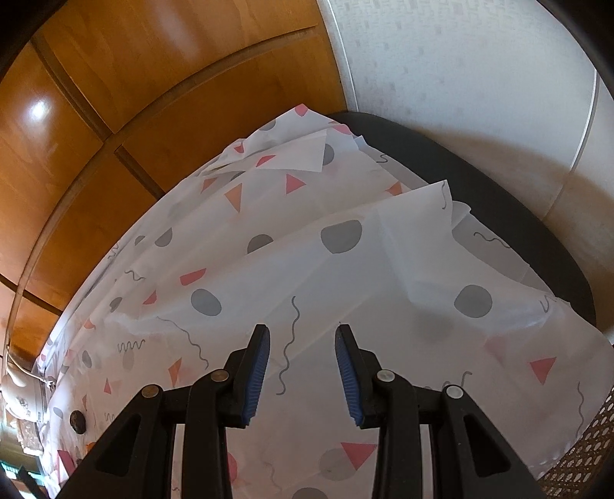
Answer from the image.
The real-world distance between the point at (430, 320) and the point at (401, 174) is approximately 17.3 cm.
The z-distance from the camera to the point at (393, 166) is 25.4 cm.
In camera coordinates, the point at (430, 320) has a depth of 16.2 cm.
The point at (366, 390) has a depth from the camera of 7.1 cm.
